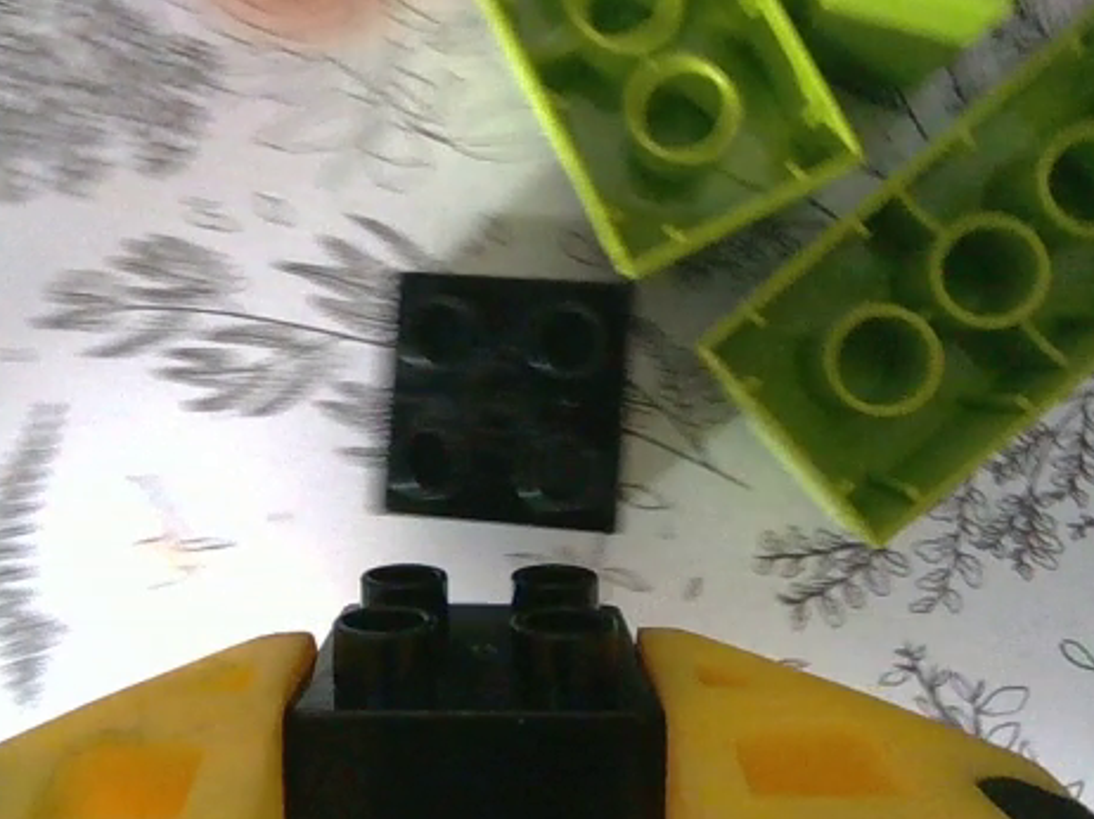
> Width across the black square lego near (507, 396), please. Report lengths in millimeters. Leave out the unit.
29
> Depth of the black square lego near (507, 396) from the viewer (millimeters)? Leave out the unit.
116
